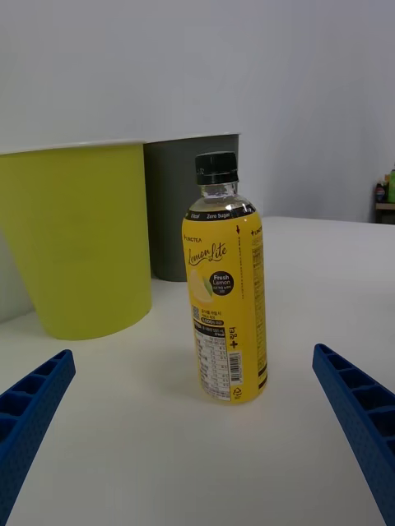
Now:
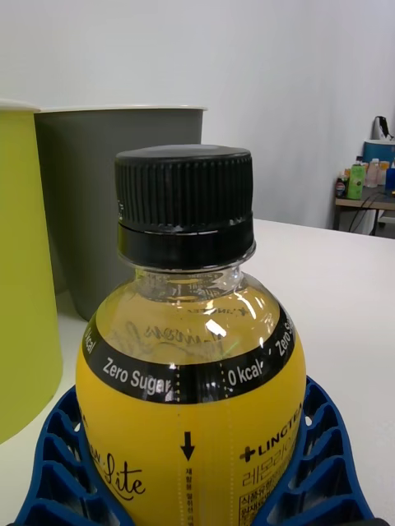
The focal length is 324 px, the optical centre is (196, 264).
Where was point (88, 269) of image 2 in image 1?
[166, 240]
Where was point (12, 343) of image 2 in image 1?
[134, 268]
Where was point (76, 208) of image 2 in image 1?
[161, 200]
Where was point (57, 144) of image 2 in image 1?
[152, 161]
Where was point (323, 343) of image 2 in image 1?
[327, 286]
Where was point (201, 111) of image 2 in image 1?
[237, 135]
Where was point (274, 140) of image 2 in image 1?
[307, 152]
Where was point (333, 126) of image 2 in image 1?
[368, 135]
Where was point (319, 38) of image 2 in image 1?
[346, 61]
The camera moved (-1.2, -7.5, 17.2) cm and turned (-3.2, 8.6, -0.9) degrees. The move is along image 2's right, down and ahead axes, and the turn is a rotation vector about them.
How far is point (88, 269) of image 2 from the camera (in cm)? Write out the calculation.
Same point in image 1: (166, 240)
Lens distortion: small
With the camera's turn undone = (166, 240) rotated by (3.2, -8.6, 0.9) degrees = (116, 220)
Shift in y = 220 - 269 = -49 px
Pixels from centre = 220 - 264 = -44 px
Depth = (focal length · move down - pixels from centre · move ahead) / shift = (324 · (-7.5) - (-44) · 17.2) / (-49) = (-2430 - (-756.8)) / (-49) = -1673.2 / (-49) = 34.1 cm
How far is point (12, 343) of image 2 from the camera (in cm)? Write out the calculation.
Same point in image 1: (134, 268)
Lens distortion: small
With the camera's turn undone = (134, 268) rotated by (3.2, -8.6, 0.9) degrees = (82, 248)
Shift in y = 248 - 343 = -95 px
Pixels from centre = 248 - 264 = -16 px
Depth = (focal length · move down - pixels from centre · move ahead) / shift = (324 · (-7.5) - (-16) · 17.2) / (-95) = (-2430 - (-275.2)) / (-95) = -2154.8 / (-95) = 22.7 cm
